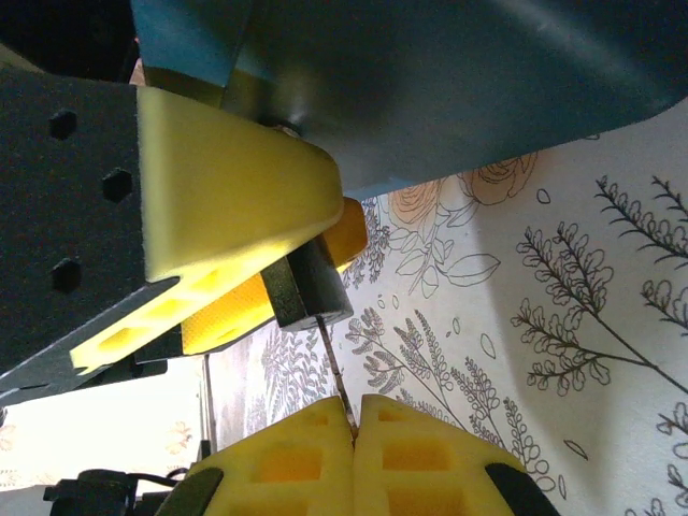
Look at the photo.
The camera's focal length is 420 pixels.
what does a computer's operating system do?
it manages the hardware and lets other programs run.

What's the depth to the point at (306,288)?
Approx. 9.0 cm.

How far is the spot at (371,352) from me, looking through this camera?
Approx. 15.6 cm.

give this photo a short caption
two grippers working on a small part

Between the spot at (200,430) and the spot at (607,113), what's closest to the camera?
The spot at (607,113).

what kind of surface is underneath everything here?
it's a pale surface printed with flowers and leafy sprigs.

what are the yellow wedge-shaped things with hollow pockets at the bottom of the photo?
gripper fingers

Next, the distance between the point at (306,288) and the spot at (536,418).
Approx. 5.4 cm.

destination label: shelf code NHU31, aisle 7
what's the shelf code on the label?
NHU31

